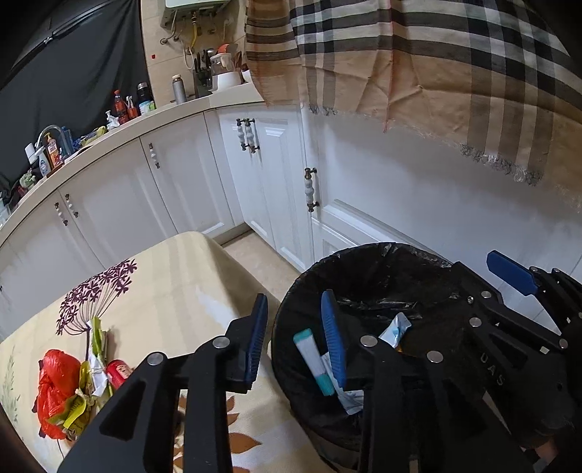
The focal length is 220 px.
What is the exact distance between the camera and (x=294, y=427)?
0.10 meters

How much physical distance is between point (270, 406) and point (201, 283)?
0.413 ft

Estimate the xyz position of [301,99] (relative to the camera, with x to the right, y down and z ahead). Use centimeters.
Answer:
(1.2, -26.2, 34.3)

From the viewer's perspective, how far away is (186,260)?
0.718 ft

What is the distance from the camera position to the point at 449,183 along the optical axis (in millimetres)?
255

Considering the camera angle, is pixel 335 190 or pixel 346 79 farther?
pixel 335 190

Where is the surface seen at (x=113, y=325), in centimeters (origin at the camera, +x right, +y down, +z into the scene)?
(-18.2, 8.2, 15.9)

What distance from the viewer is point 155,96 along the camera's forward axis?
94.5cm

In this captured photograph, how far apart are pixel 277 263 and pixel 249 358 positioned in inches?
37.79

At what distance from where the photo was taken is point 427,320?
267mm

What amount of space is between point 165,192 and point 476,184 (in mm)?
1037

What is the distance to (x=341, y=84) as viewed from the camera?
253mm

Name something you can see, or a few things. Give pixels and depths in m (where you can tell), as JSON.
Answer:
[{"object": "small red can", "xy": [118, 373]}, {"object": "red plastic bag", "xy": [55, 389]}, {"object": "cloth-covered counter", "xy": [175, 277], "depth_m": 0.202}]

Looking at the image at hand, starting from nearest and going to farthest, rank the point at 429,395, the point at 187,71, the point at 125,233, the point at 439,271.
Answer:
the point at 429,395
the point at 439,271
the point at 125,233
the point at 187,71

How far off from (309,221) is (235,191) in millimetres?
578

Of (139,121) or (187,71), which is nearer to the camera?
(139,121)

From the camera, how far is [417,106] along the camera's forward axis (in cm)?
19.0

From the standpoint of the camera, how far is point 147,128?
25.42 inches
